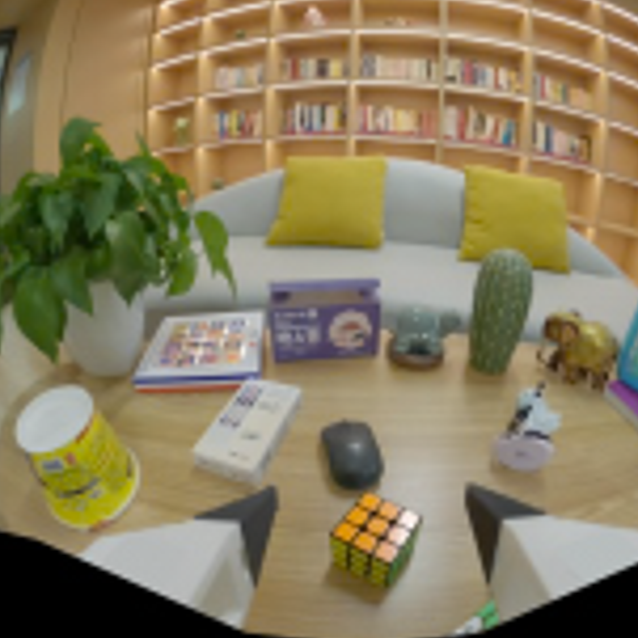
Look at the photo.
Operator: distance from camera to the grey mouse at pixel (x=352, y=454)? Spell it out.
Robot: thirty-four centimetres
Operator: What's the camera depth reading for the white box at pixel (x=247, y=428)? Spell it out.
Robot: thirty-nine centimetres
Operator: closer to camera: the purple box at pixel (x=323, y=319) or the yellow tin at pixel (x=78, y=454)?
Robot: the yellow tin
Operator: depth from camera for the point at (x=614, y=323)
Spell it out.
Robot: seventy-two centimetres
Operator: How far off is the cactus at pixel (x=500, y=310) from the yellow tin at pixel (x=78, y=454)? Spell it out.
Robot: fifty-two centimetres
Operator: Could you estimate how far the gold figurine at pixel (x=580, y=348) is from the camera? Spell it out.
Robot: forty-three centimetres
